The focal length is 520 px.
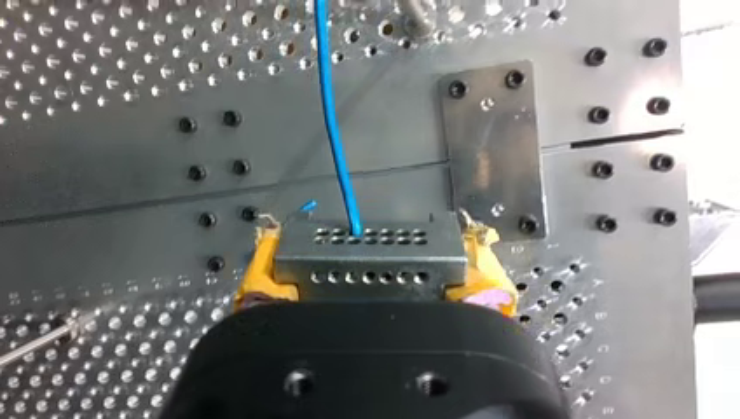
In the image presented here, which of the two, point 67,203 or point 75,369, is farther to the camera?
point 75,369

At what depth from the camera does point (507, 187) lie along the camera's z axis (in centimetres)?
30.1

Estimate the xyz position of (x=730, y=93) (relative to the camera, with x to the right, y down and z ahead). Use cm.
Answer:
(20.5, -6.9, 29.6)

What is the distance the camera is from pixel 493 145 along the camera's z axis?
298mm

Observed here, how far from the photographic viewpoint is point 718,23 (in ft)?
0.934

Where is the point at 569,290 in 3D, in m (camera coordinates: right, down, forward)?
(0.118, 0.044, 0.309)

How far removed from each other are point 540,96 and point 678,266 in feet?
0.402

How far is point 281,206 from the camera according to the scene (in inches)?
13.16

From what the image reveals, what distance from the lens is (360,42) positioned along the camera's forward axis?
0.306m

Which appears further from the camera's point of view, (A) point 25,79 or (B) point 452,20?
(A) point 25,79

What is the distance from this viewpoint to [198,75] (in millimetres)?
328

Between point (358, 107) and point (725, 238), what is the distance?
0.237 metres

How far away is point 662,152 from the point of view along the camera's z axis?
28.5 cm

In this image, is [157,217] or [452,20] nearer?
[452,20]

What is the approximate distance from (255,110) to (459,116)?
126mm

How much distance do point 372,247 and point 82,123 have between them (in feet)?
1.006

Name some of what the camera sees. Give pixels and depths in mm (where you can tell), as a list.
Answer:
- grey connector (367, 248): 121 mm
- blue cable (330, 114)

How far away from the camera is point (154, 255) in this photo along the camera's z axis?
359 millimetres
